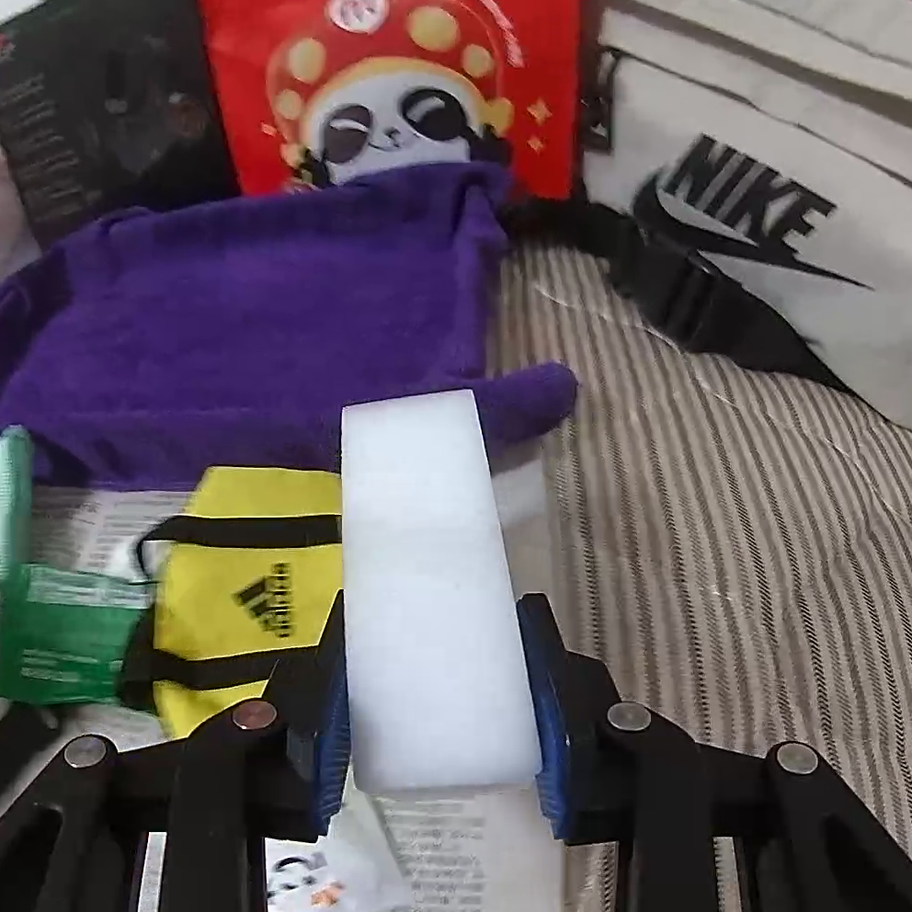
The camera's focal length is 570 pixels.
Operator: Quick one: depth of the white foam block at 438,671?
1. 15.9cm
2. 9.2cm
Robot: 2.
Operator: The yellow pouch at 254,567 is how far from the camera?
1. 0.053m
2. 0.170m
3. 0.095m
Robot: 2.
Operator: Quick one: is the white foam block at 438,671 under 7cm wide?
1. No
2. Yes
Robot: 2.
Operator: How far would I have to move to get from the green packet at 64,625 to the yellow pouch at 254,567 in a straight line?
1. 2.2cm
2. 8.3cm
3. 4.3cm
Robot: 2.
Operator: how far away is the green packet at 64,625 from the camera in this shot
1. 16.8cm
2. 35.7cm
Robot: 1.
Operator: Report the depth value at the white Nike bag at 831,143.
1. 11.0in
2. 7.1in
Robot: 2.
